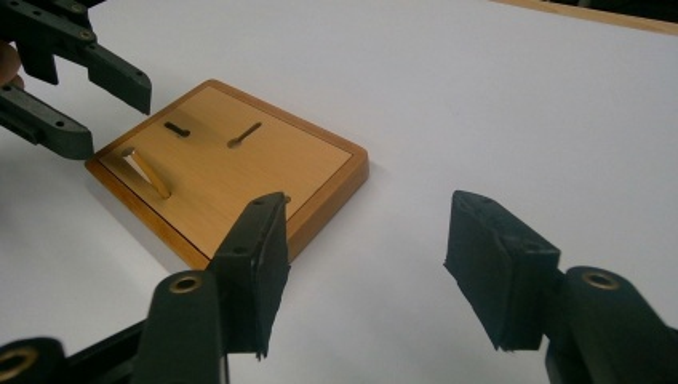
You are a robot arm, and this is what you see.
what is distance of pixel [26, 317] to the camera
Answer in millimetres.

199

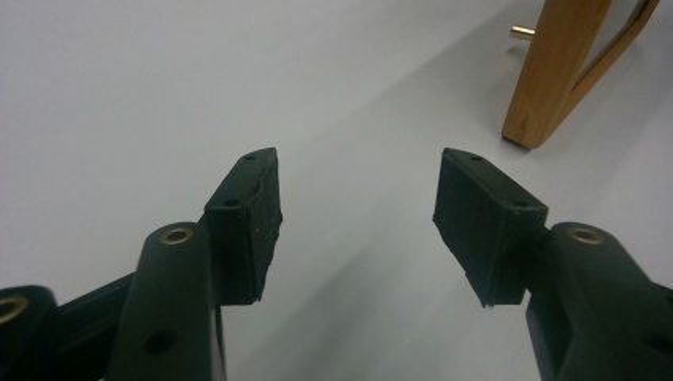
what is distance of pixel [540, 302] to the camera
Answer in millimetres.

71

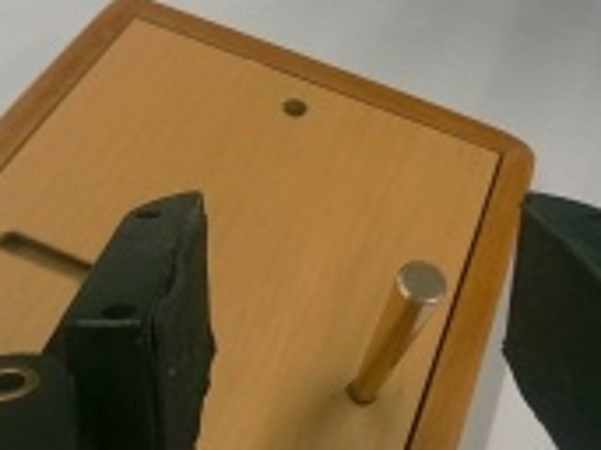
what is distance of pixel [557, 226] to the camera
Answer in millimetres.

91

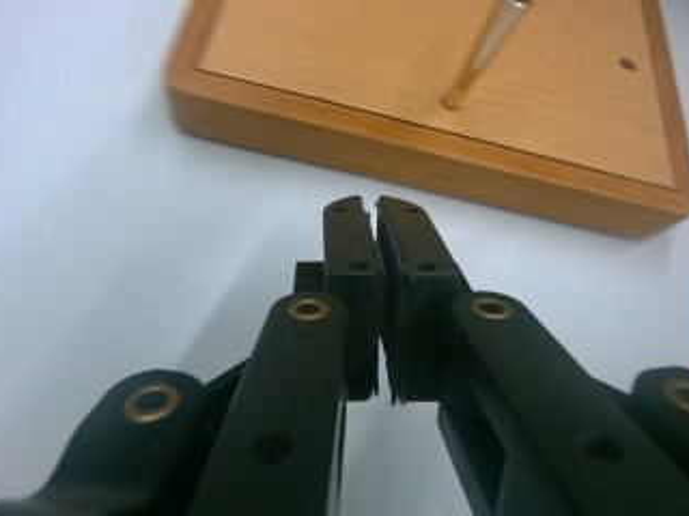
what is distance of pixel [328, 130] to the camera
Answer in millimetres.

141

